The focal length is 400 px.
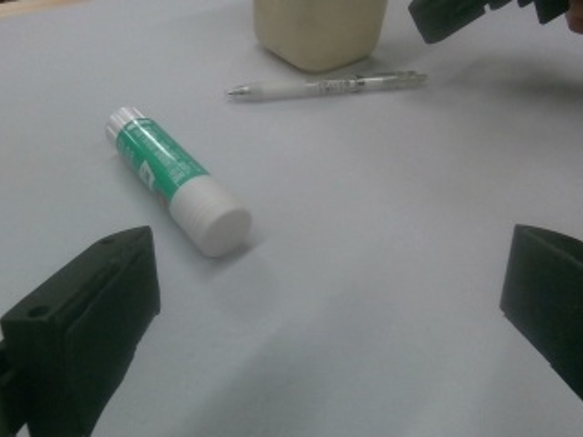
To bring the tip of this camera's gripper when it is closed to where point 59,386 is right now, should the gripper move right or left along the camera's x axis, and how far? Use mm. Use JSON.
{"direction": "left", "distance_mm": 45}

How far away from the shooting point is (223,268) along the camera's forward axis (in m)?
0.17

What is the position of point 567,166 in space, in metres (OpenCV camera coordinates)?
(0.168, -0.032, 0.238)

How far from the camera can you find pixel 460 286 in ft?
0.56

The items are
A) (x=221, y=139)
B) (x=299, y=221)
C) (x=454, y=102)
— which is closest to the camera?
(x=299, y=221)

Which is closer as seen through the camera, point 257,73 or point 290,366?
point 290,366

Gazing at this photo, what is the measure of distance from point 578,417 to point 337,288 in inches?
3.73

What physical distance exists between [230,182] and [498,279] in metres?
0.14

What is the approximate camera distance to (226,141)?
0.765 ft

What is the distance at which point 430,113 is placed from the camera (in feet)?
0.89

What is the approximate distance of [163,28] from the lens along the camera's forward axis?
0.34m

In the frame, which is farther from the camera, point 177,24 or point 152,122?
point 177,24

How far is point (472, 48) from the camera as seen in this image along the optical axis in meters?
0.35

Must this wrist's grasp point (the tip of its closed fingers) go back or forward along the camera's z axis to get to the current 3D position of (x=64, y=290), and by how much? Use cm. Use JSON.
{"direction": "back", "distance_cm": 4.8}

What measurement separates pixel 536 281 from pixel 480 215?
0.425ft

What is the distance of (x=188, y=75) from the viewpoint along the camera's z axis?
0.927 feet

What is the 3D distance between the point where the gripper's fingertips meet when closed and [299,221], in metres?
0.08

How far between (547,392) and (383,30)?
326mm

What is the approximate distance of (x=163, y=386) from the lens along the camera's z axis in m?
0.14

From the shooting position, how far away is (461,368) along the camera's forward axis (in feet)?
0.48

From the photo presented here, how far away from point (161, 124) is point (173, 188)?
0.09 meters

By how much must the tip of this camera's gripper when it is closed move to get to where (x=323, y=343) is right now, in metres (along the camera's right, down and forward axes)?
(0.002, 0.040, 0.036)

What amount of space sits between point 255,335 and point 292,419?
0.03 meters

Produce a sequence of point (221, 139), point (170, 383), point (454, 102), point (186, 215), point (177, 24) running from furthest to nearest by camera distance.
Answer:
point (177, 24), point (454, 102), point (221, 139), point (186, 215), point (170, 383)

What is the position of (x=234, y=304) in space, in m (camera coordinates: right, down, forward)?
(-0.023, 0.035, 0.158)

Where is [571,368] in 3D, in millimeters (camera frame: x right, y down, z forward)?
(53, 29, 75)

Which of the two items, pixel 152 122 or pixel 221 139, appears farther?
pixel 221 139
